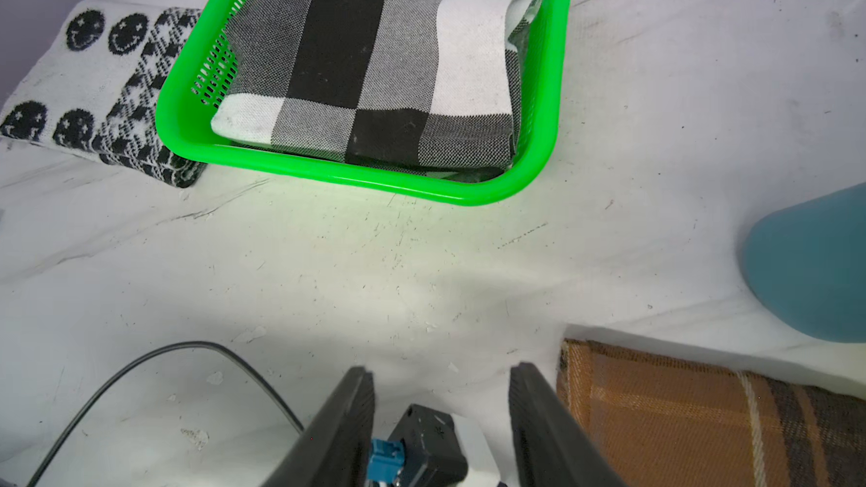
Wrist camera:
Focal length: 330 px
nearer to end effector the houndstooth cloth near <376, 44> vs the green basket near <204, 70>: the houndstooth cloth
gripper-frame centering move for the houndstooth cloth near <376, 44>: 6.5 cm left, 6.9 cm up
